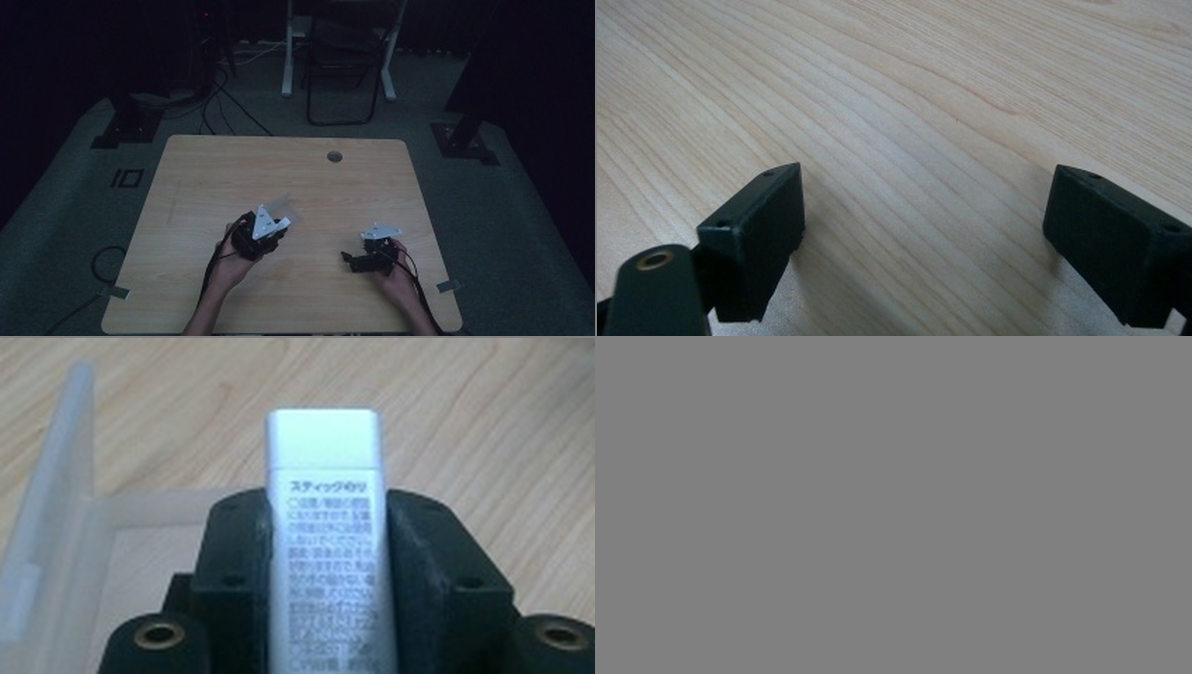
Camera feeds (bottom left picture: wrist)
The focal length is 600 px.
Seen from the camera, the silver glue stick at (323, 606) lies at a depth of 9 cm.
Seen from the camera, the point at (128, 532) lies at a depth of 25 cm.
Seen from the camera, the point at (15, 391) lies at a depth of 31 cm.
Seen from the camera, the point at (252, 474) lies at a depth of 26 cm.
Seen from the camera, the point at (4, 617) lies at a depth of 13 cm.
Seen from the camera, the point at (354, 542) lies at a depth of 10 cm.
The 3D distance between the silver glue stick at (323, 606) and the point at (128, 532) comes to 17 cm.
